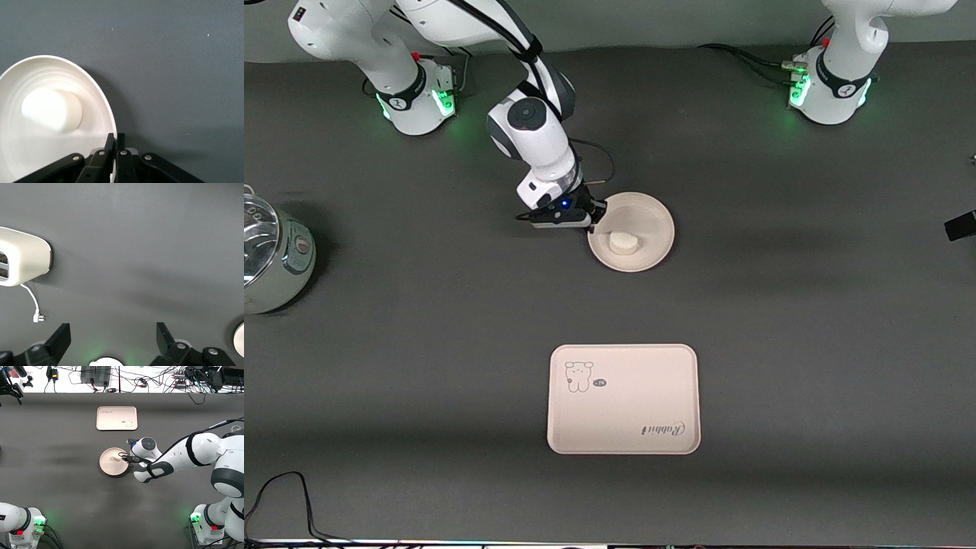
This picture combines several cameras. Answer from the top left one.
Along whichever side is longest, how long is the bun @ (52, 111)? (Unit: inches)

3.0 inches

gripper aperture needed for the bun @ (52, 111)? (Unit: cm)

4.6 centimeters

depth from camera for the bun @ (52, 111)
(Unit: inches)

6.6 inches

